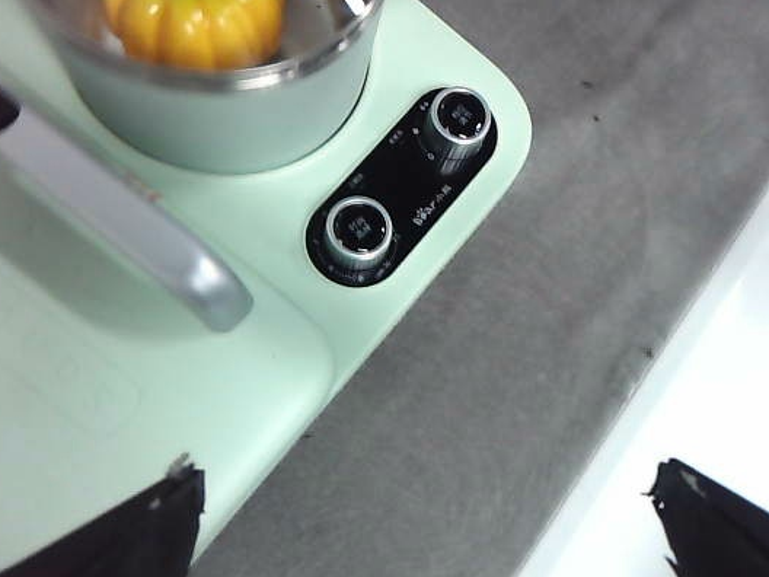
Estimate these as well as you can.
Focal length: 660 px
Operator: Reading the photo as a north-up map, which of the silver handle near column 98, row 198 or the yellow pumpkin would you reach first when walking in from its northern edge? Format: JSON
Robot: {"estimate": "the yellow pumpkin"}
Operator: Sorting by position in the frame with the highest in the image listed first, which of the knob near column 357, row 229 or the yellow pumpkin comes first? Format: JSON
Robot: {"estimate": "the yellow pumpkin"}
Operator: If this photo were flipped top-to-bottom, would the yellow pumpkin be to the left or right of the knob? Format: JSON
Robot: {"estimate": "left"}
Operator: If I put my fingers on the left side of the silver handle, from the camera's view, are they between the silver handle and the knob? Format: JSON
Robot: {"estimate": "no"}
